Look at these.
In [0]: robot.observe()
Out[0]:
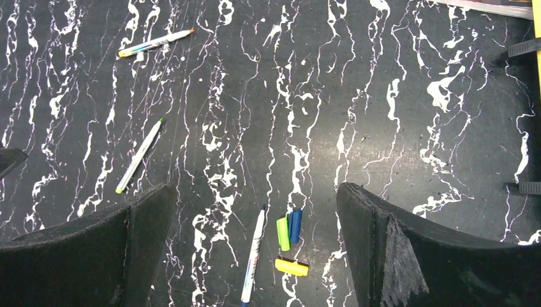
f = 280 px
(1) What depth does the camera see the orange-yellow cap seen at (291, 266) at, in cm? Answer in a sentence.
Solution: In camera coordinates, the orange-yellow cap seen at (291, 266) has a depth of 34.7 centimeters.
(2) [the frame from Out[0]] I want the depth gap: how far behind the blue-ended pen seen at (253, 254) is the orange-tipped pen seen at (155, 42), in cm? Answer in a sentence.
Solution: The orange-tipped pen seen at (155, 42) is farther from the camera than the blue-ended pen seen at (253, 254) by 7.1 centimeters.
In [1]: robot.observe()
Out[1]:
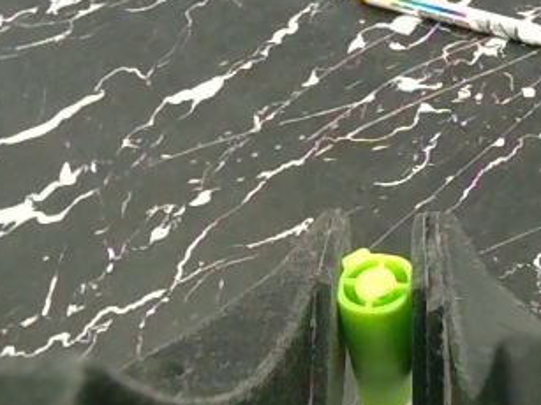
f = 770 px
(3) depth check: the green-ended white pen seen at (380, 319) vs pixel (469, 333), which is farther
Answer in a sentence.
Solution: Of the two, the green-ended white pen seen at (380, 319) and pixel (469, 333), the farther is the green-ended white pen seen at (380, 319).
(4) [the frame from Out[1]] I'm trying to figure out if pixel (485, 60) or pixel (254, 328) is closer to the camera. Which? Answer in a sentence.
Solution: Weighing pixel (485, 60) against pixel (254, 328) for camera distance, the nearer is pixel (254, 328).
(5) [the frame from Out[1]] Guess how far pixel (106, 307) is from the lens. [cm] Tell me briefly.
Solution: Measured from the camera, pixel (106, 307) is 29.9 centimeters away.
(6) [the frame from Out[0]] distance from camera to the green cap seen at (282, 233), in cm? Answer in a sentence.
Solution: The green cap seen at (282, 233) sits 35.5 centimeters from the camera.
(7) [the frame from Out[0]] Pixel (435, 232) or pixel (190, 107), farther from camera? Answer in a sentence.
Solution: From the camera's viewpoint, the farther of pixel (435, 232) and pixel (190, 107) is pixel (190, 107).
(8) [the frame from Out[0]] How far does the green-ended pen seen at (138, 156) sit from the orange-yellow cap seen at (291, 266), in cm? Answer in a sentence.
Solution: Between the orange-yellow cap seen at (291, 266) and the green-ended pen seen at (138, 156), the distance is 27.9 centimeters.
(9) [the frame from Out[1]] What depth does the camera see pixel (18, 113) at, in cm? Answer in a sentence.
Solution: The estimated depth of pixel (18, 113) from the camera is 38.1 centimeters.
